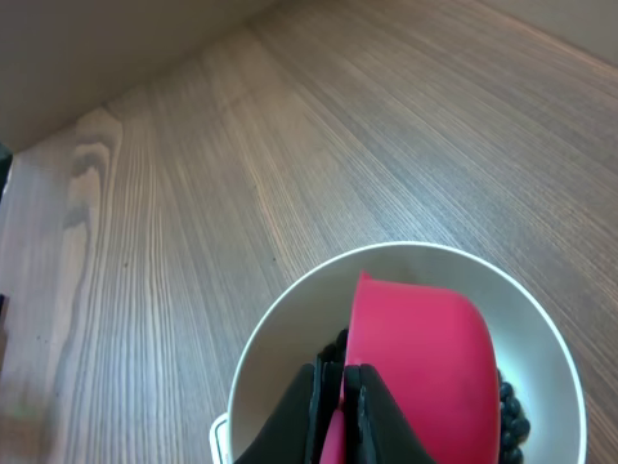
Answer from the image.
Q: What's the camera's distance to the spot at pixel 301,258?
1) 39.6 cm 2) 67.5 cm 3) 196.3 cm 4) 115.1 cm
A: 1
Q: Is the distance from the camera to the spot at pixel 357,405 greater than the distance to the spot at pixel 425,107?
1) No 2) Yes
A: 1
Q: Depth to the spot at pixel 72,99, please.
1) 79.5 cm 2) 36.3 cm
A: 1
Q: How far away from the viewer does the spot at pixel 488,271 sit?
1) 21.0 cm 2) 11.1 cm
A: 1
